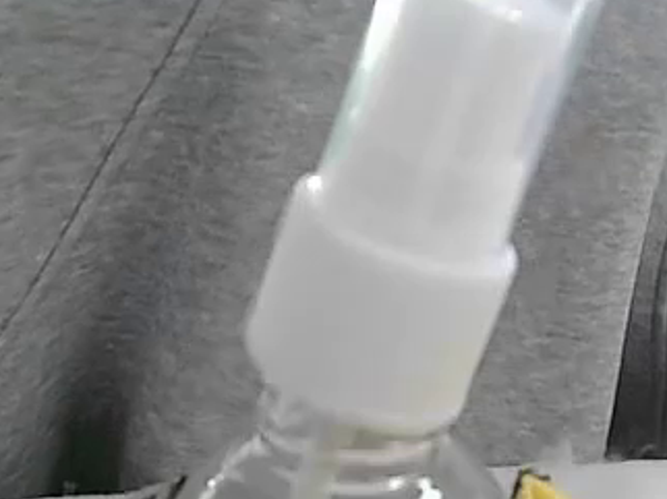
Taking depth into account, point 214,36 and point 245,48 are 1 centimeter apart.
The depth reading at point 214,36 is 30 centimeters.
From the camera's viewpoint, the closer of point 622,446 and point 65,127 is point 65,127.
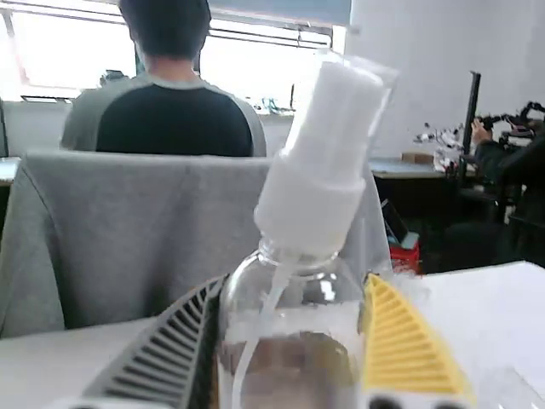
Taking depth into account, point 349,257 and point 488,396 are 27 centimeters apart.
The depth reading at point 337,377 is 10 centimeters.
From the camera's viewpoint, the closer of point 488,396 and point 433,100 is point 488,396.
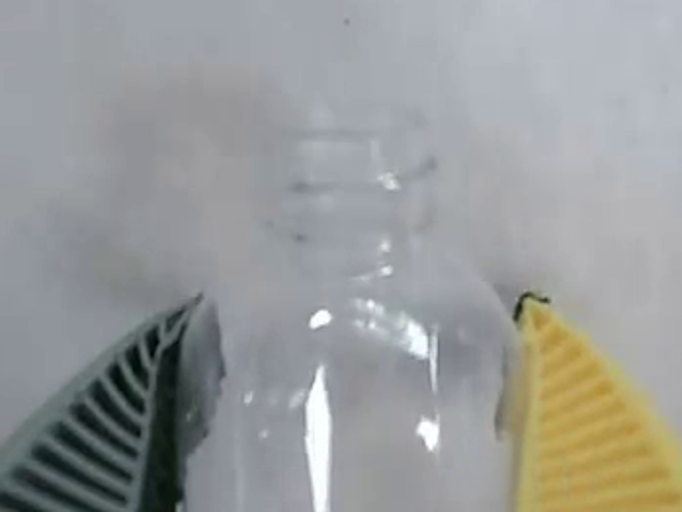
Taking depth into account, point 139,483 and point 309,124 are 6 centimeters apart.
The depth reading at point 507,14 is 13 centimeters.
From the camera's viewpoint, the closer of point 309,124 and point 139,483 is point 139,483.
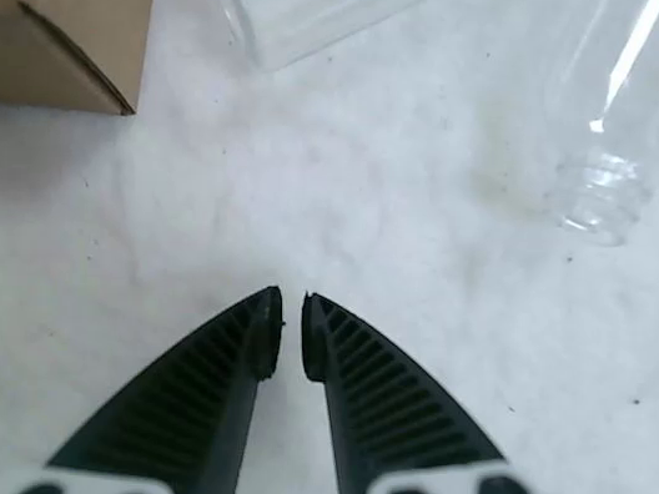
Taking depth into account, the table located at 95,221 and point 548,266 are 13 centimeters apart.
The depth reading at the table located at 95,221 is 16 centimeters.
